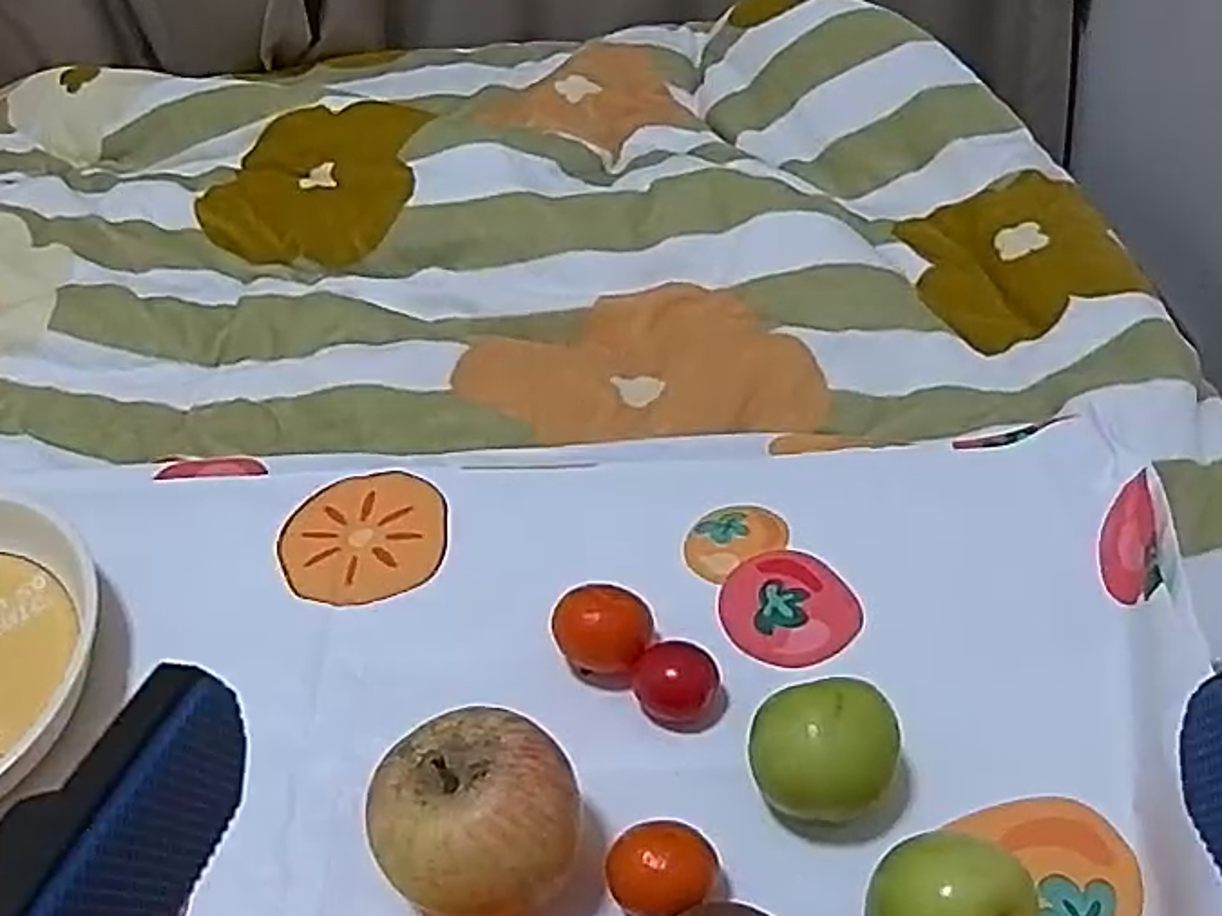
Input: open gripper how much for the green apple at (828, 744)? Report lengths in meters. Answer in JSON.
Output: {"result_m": 0.052}
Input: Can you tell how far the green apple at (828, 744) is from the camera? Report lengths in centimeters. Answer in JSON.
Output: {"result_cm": 35.4}
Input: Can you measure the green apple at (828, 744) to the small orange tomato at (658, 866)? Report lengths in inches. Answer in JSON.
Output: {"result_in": 2.7}
